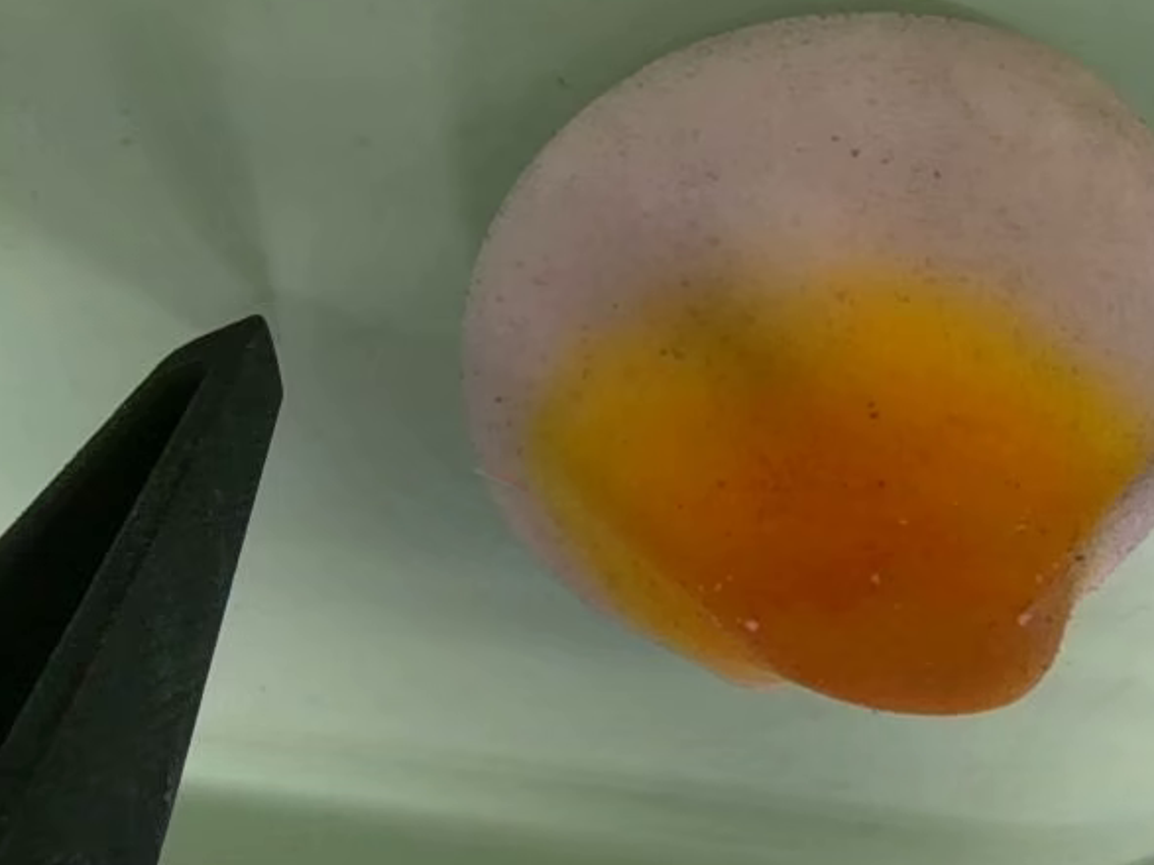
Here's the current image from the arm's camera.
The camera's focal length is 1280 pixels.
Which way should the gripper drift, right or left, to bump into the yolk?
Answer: Right.
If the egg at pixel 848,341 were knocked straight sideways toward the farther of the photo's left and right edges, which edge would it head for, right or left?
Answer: Left.
